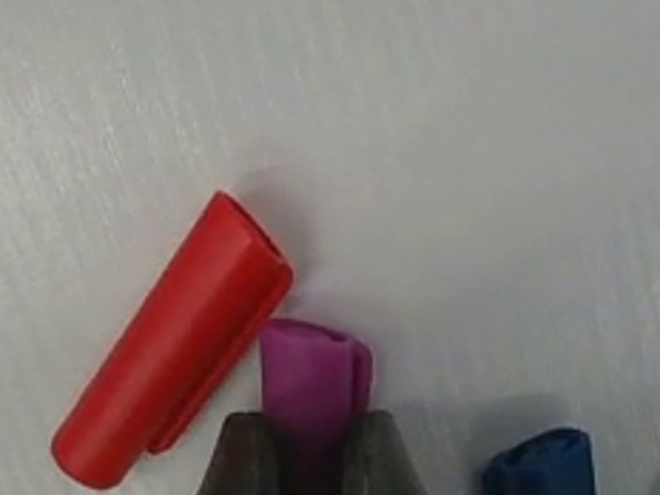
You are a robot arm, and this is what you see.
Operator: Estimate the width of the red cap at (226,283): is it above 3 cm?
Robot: no
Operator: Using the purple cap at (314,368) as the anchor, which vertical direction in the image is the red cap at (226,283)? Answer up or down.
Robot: up
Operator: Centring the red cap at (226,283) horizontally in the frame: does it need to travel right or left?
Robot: right
